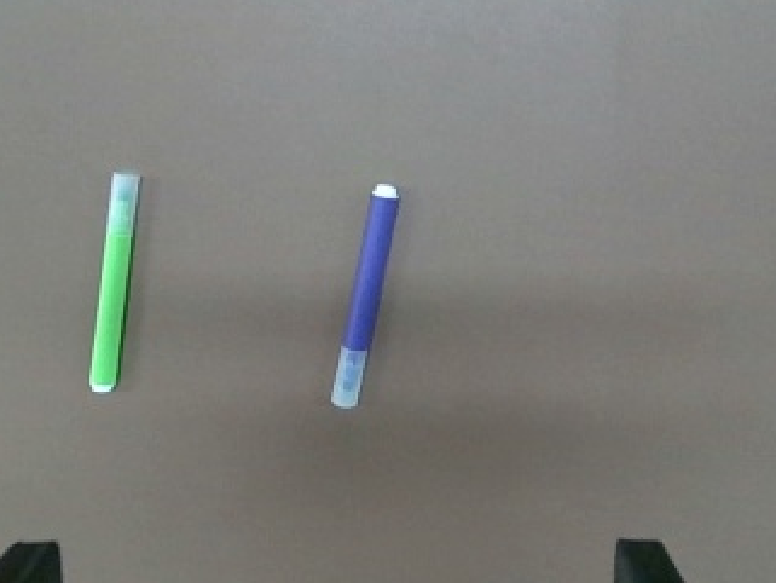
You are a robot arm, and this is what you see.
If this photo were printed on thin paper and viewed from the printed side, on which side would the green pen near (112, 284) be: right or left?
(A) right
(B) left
B

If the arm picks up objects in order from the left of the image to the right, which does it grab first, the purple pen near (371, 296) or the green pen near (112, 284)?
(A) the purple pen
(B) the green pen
B

